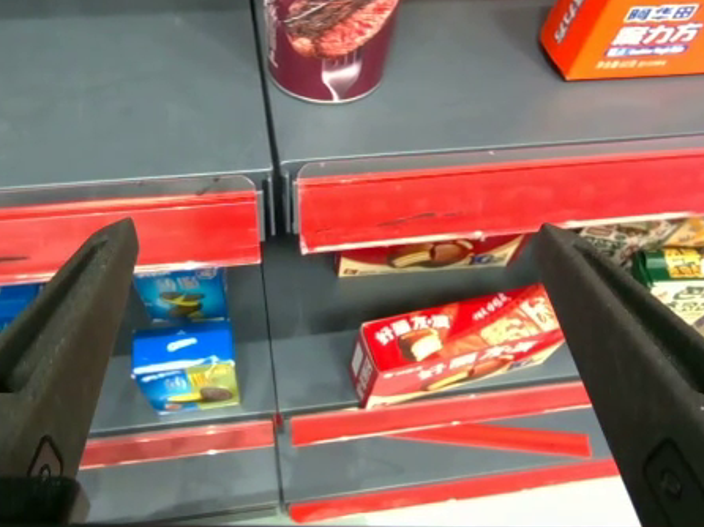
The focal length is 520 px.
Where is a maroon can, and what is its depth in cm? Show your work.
Location: (333, 27)
Endpoints: (267, 36), (390, 36)
Size in the image = 390 − 267 = 123 px
True size ≈ 6.0 cm
Distance = focal length × true size / size in the image = 520 × 6.0 / 123 = 25.4 cm
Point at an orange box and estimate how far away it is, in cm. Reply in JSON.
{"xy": [668, 16], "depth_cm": 25.1}
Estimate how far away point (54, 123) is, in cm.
27.9
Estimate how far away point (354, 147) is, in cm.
25.4
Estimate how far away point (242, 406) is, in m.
0.560
